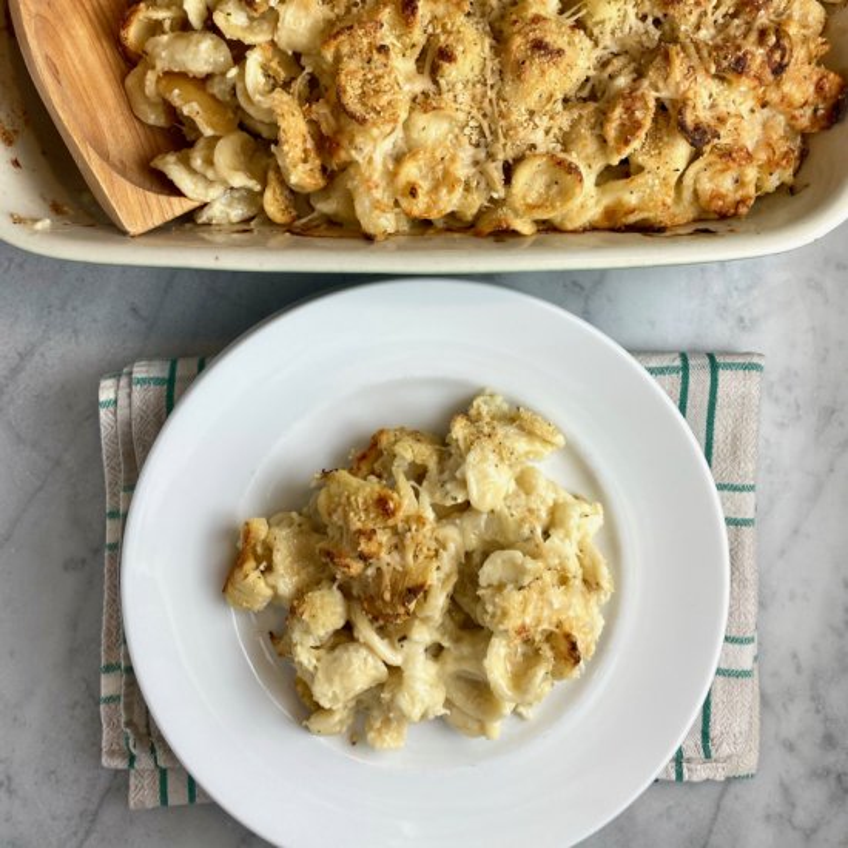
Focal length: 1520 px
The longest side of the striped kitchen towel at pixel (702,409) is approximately 28.5 cm.
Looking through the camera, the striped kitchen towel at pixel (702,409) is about 66.8 cm away.
